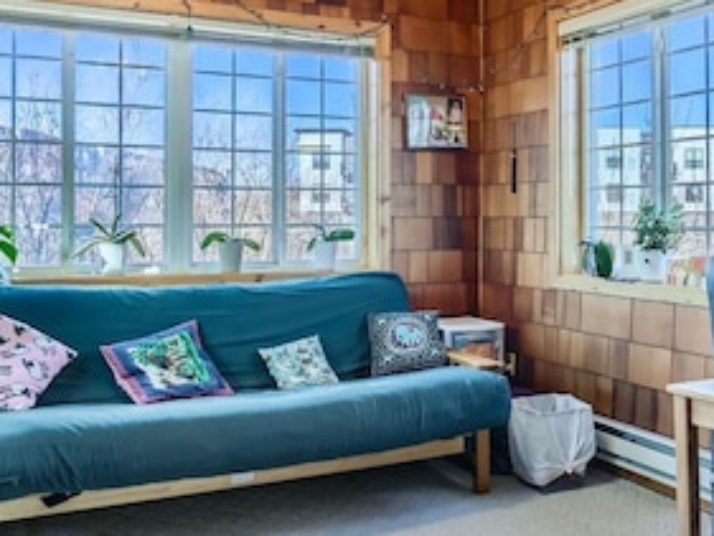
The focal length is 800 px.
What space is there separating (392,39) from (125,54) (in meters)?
1.40

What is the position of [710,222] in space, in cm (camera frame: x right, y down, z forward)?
(148, -20, 332)

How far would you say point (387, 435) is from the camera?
10.3 ft

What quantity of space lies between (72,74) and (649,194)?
8.94 feet

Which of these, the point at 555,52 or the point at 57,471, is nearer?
the point at 57,471

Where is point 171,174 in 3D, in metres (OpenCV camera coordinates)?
(-0.90, -0.47, 3.90)

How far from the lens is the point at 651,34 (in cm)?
355

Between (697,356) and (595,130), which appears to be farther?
(595,130)

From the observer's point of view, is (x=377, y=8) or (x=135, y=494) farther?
(x=377, y=8)

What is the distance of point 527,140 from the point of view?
13.7 feet

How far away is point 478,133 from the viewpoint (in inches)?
178

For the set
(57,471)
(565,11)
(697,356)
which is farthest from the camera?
(565,11)

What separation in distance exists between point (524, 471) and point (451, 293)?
125cm

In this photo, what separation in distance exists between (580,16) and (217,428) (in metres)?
2.55

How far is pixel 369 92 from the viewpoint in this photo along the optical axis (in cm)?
428

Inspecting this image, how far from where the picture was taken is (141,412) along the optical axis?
2.87m

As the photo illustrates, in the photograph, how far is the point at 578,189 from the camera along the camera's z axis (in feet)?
13.1

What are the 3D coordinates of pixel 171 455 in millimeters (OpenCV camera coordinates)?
(-622, 624, 2770)

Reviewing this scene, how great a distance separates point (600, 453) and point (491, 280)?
3.79 ft

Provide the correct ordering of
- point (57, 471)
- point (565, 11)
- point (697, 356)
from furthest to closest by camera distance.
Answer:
1. point (565, 11)
2. point (697, 356)
3. point (57, 471)

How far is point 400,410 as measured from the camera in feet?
10.4

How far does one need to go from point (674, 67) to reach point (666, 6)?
0.27m

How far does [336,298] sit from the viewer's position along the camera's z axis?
381 cm
